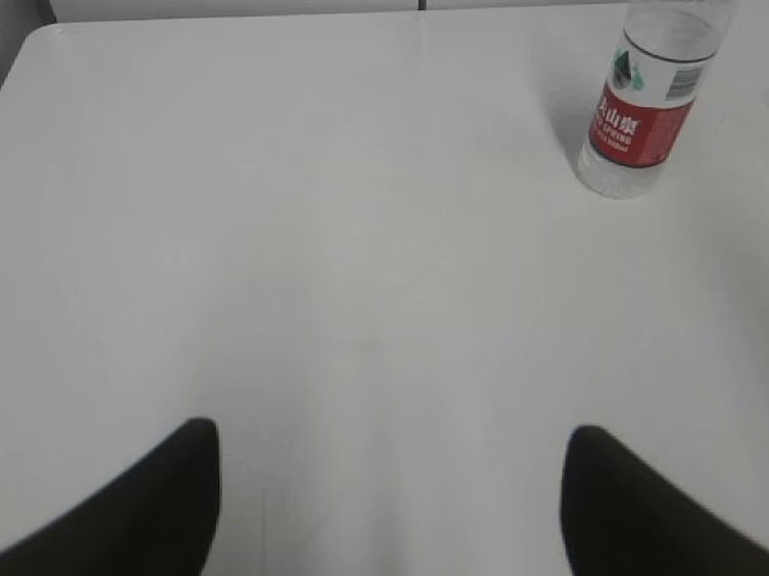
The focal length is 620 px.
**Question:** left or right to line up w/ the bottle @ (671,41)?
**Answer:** right

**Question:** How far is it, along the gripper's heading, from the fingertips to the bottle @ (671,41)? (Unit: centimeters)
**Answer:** 30.0 cm

